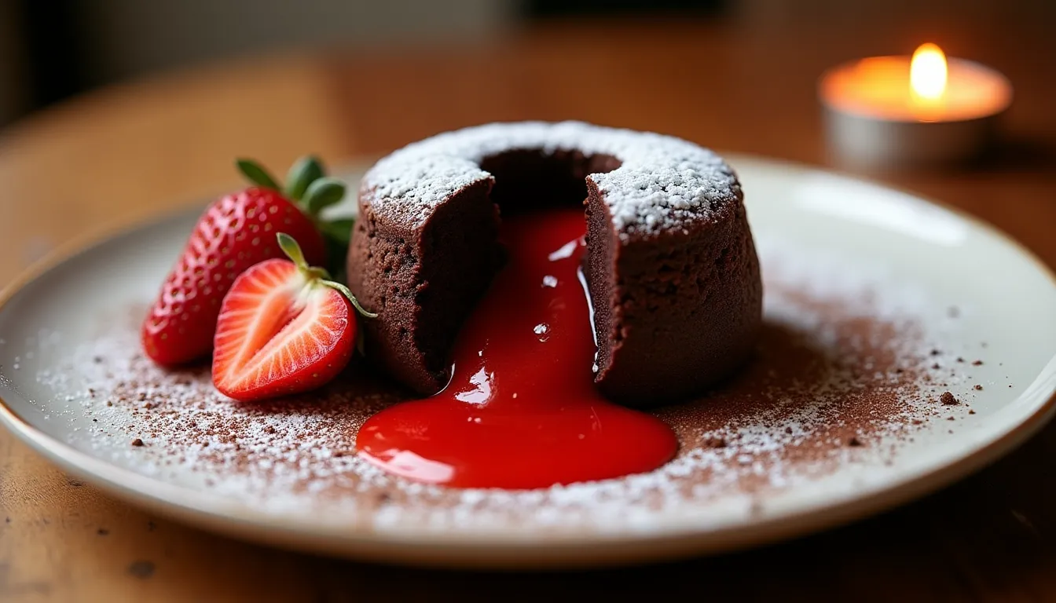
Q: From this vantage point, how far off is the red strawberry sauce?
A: roughly 249 millimetres
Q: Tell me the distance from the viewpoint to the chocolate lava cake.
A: roughly 242 millimetres
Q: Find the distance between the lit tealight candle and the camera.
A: roughly 377 millimetres
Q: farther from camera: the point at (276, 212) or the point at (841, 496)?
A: the point at (276, 212)
